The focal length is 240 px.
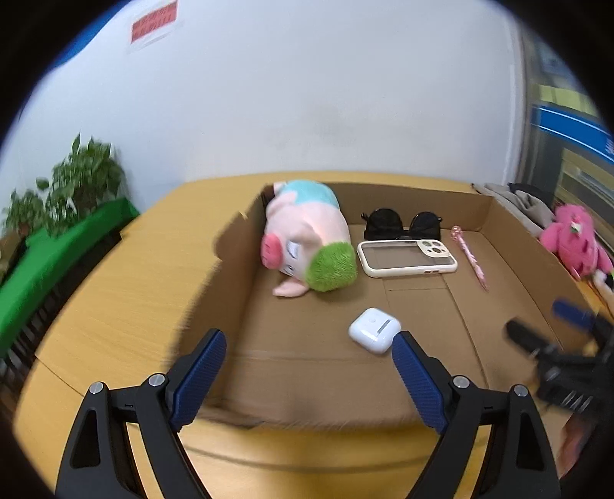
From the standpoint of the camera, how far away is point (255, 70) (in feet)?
1.746

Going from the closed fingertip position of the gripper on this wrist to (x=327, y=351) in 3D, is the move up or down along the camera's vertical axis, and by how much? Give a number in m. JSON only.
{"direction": "down", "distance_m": 0.047}

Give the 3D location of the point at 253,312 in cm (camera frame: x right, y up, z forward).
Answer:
(-6.1, -5.2, 25.6)

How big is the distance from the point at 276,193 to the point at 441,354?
293mm

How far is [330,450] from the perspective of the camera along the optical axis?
0.468ft

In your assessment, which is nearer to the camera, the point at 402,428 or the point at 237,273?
the point at 402,428

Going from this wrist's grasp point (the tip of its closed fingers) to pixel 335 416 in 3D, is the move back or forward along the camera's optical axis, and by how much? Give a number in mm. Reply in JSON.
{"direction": "forward", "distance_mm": 33}

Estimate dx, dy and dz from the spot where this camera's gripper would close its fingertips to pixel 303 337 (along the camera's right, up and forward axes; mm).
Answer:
(-4, -37, 98)

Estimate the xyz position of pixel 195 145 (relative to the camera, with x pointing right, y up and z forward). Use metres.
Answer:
(-0.396, 0.425, 0.690)

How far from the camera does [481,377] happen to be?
0.556ft

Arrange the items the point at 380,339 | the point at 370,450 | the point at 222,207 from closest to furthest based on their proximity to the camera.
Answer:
1. the point at 370,450
2. the point at 380,339
3. the point at 222,207

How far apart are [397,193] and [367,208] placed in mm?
56

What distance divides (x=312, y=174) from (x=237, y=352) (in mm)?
619

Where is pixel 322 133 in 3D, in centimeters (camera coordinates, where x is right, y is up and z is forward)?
(4.5, 42.1, 66.4)

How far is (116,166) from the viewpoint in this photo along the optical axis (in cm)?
68.0

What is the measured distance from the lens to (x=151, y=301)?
0.910 ft

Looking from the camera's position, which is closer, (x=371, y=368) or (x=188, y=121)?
(x=371, y=368)

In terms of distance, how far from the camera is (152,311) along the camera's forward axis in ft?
0.868

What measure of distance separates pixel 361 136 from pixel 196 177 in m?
0.601

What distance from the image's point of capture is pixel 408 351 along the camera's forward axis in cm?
9.0

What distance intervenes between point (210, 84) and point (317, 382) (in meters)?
0.851

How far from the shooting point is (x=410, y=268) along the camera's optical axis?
0.298 m

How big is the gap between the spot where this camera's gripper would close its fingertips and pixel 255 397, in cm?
10.2

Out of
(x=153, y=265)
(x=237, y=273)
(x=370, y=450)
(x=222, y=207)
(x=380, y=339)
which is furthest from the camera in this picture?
(x=222, y=207)

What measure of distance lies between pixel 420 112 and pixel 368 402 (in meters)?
0.803

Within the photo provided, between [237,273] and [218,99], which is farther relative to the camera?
[218,99]

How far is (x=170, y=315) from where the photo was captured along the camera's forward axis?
26.2 cm
